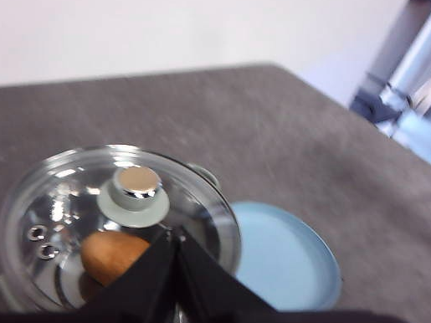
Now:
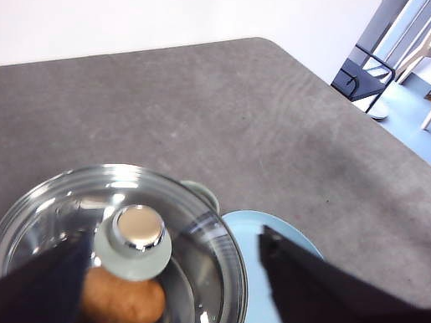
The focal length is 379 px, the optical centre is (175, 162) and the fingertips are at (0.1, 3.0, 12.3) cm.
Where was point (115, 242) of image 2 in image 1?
[116, 193]
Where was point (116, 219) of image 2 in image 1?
[118, 175]
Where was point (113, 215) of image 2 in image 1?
[115, 173]
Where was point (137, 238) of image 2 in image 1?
[135, 190]
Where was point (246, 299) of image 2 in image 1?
[239, 250]
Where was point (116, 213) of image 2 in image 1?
[118, 171]
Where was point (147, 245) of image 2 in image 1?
[144, 194]
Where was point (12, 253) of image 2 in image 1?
[26, 212]
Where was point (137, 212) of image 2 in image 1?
[137, 169]
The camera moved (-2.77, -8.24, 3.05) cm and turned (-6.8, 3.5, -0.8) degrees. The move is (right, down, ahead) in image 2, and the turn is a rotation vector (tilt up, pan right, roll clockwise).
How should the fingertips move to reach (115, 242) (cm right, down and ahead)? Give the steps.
In image 1: (116, 193)
Lens distortion: small
Without the rotation = (116, 193) rotated by (6.8, -3.5, 0.8) degrees = (92, 147)
Shift in y = 147 − 242 = -95 px
Pixels from centre = 147 − 162 = -15 px
Depth = (focal length × move down − pixels from centre × move ahead) / shift = (379 × (-8.24) − (-15) × 3.05) / (-95) = (-3122.96 − (-45.75)) / (-95) = -3077.21 / (-95) = 32.4 cm
Right of the camera = (x − centre x) × depth / focal length = (115 − 175) × 32.4 / 379 = -5.1 cm
Down from the camera = (y − centre y) × depth / focal length = (242 − 162) × 32.4 / 379 = 6.8 cm
From the fingertips = (right, down, depth) − fingertips = (-5.1, 6.8, 32.4) − (0.1, 3.0, 12.3) = (-5.2, 3.8, 20.1) cm
Would closing now pinch that exact spot? no
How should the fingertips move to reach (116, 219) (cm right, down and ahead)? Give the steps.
In image 1: (118, 175)
Lens distortion: small
Without the rotation = (118, 175) rotated by (6.8, -3.5, 0.8) degrees = (94, 129)
Shift in y = 129 − 219 = -90 px
Pixels from centre = 129 − 162 = -33 px
Depth = (focal length × move down − pixels from centre × move ahead) / shift = (379 × (-8.24) − (-33) × 3.05) / (-90) = (-3122.96 − (-100.65)) / (-90) = -3022.31 / (-90) = 33.6 cm
Right of the camera = (x − centre x) × depth / focal length = (116 − 175) × 33.6 / 379 = -5.2 cm
Down from the camera = (y − centre y) × depth / focal length = (219 − 162) × 33.6 / 379 = 5.1 cm
From the fingertips = (right, down, depth) − fingertips = (-5.2, 5.1, 33.6) − (0.1, 3.0, 12.3) = (-5.3, 2.1, 21.3) cm
Would closing now pinch that exact spot? no
